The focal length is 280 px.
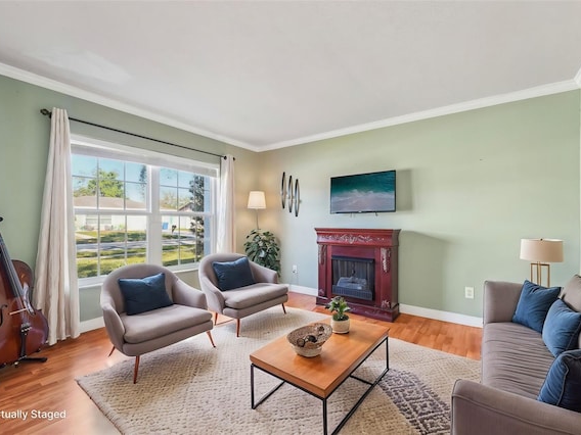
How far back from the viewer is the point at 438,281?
3.43m

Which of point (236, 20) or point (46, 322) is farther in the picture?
point (46, 322)

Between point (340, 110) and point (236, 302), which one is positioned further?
point (340, 110)

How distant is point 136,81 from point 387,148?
3.13 metres

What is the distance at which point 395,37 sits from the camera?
6.84 feet

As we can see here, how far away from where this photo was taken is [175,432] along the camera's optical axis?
1.67 metres

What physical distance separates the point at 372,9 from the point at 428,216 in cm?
253

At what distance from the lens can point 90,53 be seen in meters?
2.39

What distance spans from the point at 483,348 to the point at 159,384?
2388mm

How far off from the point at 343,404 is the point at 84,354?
243cm

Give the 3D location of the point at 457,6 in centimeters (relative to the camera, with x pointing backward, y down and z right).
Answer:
(-177, -139, 110)

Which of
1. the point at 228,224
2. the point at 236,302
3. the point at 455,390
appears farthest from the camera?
the point at 228,224

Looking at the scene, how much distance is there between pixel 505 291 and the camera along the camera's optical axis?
7.58 ft

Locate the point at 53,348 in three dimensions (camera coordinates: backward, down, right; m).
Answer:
(-2.78, 1.29, -2.31)

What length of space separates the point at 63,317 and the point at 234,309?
1727 millimetres

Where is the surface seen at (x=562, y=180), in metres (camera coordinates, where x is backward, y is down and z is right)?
(-2.74, -0.39, 2.80)

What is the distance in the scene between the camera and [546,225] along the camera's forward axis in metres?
2.82

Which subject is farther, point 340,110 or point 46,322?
point 340,110

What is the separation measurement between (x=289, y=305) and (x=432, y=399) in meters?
2.41

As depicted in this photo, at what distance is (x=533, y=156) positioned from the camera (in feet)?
9.46

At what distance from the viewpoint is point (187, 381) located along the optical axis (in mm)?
2182

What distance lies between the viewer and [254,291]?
10.5 ft

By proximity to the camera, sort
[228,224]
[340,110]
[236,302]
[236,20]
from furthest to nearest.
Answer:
[228,224]
[340,110]
[236,302]
[236,20]
